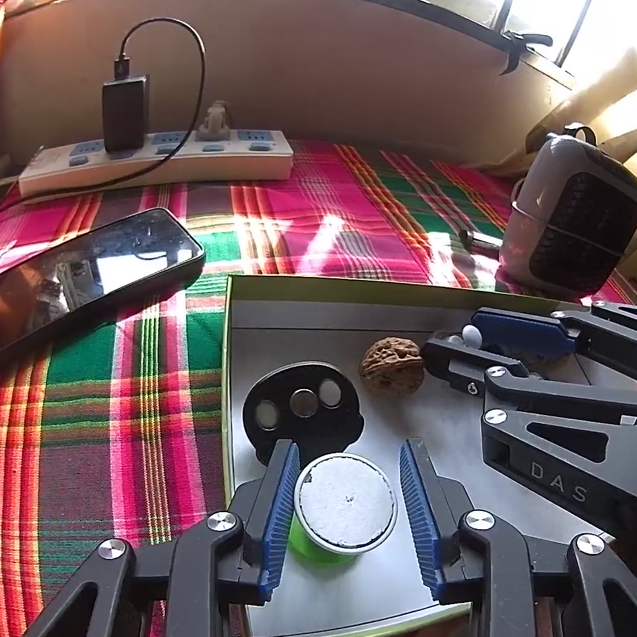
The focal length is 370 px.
(1) When the black phone at 140,255 and the white power strip at 251,154 are slid together sideways, which edge of the white power strip at 251,154 makes contact, right or left?
A: left
B: right
Solution: A
(2) Scanning upward from the bottom edge of the image, which of the black phone at 140,255 or the walnut at 390,370 do you hit last?
A: the black phone
B: the walnut
Solution: A
(3) Hauling the black phone at 140,255 over to the white power strip at 251,154, which side of the black phone at 140,255 is the trailing side, right or left?
A: left
B: right
Solution: A
(4) With pixel rows counted downward from the top edge, which has the smaller row number, the white power strip at 251,154 or the walnut at 390,370?
A: the white power strip
B: the walnut
Solution: A
(5) If you slide a sheet of paper up over the printed photo from its bottom edge, which of the white power strip at 251,154 or the black phone at 140,255 gets hidden first?
A: the black phone
B: the white power strip
Solution: A
